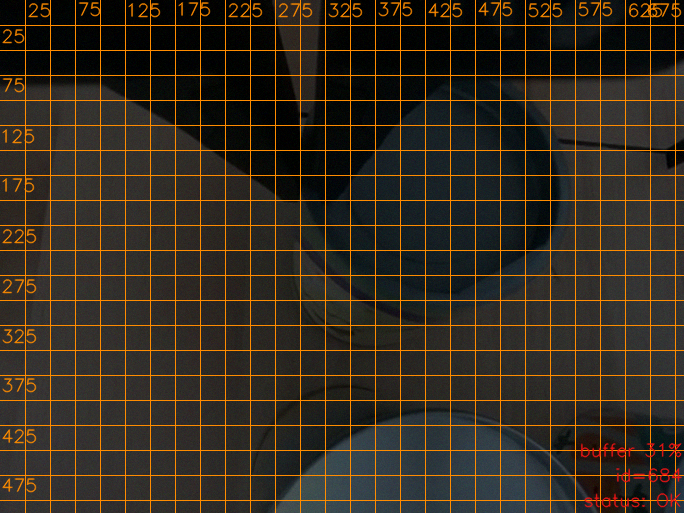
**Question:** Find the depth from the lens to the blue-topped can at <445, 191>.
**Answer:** 0.111 meters

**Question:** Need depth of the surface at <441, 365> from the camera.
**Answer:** 0.181 meters

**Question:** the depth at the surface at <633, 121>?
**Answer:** 0.280 meters

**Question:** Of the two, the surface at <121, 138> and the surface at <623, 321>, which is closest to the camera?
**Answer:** the surface at <623, 321>

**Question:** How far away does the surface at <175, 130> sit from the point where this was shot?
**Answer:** 0.235 meters

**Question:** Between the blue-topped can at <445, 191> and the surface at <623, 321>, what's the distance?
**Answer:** 0.139 meters

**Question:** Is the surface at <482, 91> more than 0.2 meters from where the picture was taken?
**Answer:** nope

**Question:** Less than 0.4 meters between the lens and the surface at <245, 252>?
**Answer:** yep

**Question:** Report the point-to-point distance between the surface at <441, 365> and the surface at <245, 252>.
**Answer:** 0.107 meters

